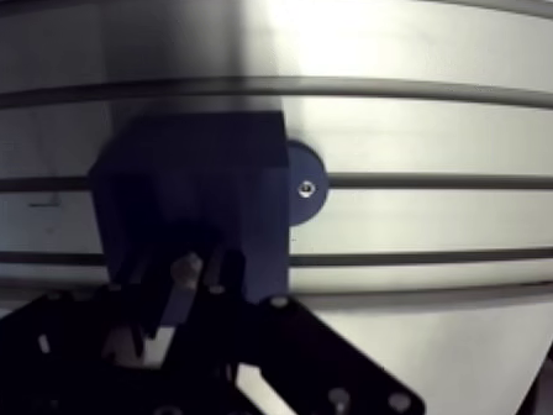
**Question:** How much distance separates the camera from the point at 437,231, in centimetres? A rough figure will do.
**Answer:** Approximately 26 centimetres.

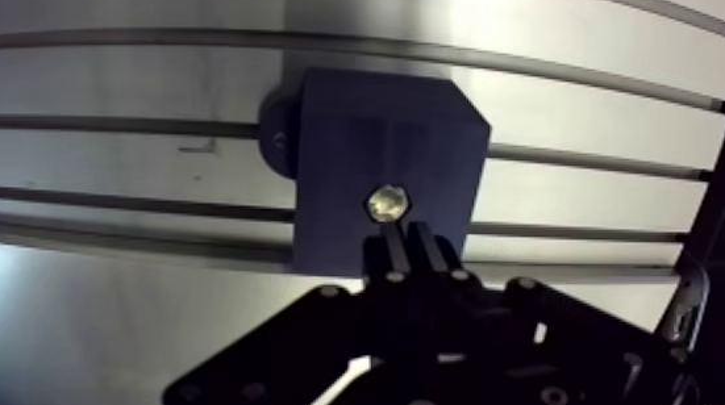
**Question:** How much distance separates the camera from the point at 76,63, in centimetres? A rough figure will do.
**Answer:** Approximately 23 centimetres.

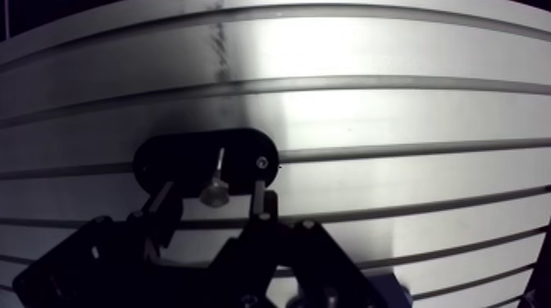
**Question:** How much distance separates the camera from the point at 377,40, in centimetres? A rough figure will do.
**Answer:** Approximately 19 centimetres.

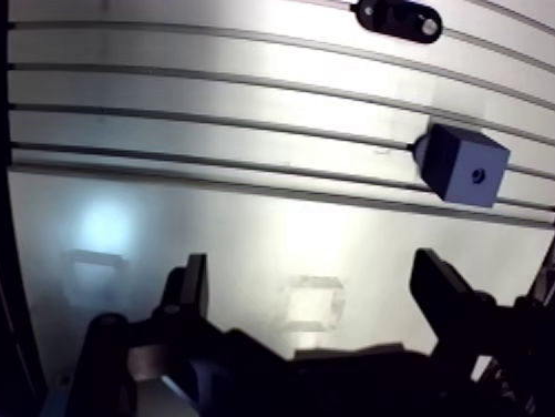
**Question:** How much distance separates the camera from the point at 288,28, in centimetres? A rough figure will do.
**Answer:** Approximately 43 centimetres.

